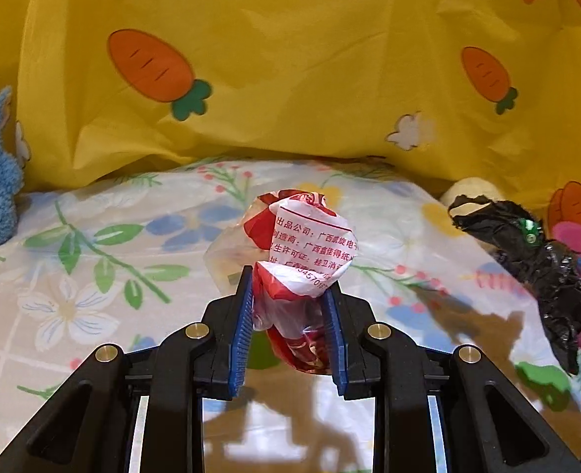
**Can you see whether pixel x=197, y=6 or pixel x=506, y=66 is farther from the camera?**
Pixel x=506, y=66.

**How far away does pixel x=447, y=110 sit from the point where this was shot in millimetres? Roughly is fine.**
Roughly 432 millimetres.

**Hey, which is nearer the camera, pixel x=181, y=138 or pixel x=99, y=266?**
Pixel x=99, y=266 sits closer.

**please estimate depth for pixel x=223, y=5
(Unit: millimetres) Roughly is fine.**
Close to 277 millimetres.

**how far is it pixel x=49, y=230 to pixel x=197, y=6
(Unit: millimetres) Roughly is fine.**
approx 324 millimetres

**How far is pixel x=447, y=110 from pixel x=181, y=138 in millimetres? Roughly is fine.**
approx 432 millimetres

**In this picture, how far from the camera is pixel x=49, y=230 in millimetres? Roughly is fine.**
Estimated at 268 millimetres.

